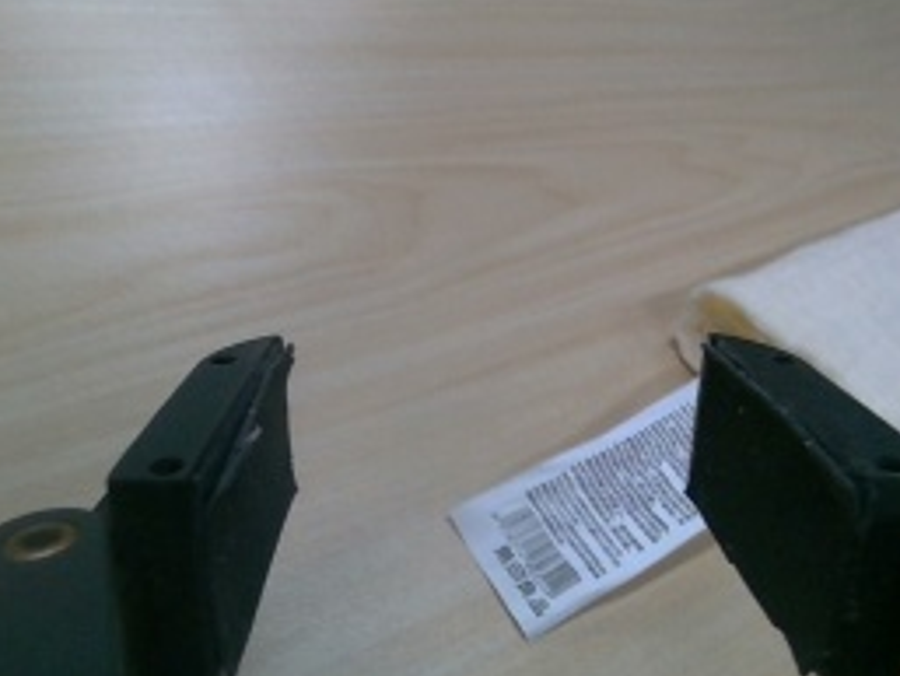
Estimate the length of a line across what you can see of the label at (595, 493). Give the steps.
True span ≈ 3.1 cm
Edges: (572, 448), (639, 575)
Span in the image = sqrt((639 - 572)^2 + (575 - 448)^2) = 144 px
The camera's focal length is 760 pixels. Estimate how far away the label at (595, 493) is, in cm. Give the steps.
Depth = focal length * true span / span in the image = 760 * 3.1 / 144 = 16.4 cm
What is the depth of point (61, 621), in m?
0.06
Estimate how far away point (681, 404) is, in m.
0.20
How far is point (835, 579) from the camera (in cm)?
7.0
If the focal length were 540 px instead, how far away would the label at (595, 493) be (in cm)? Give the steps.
Depth = focal length * true span / span in the image = 540 * 3.1 / 144 = 11.6 cm
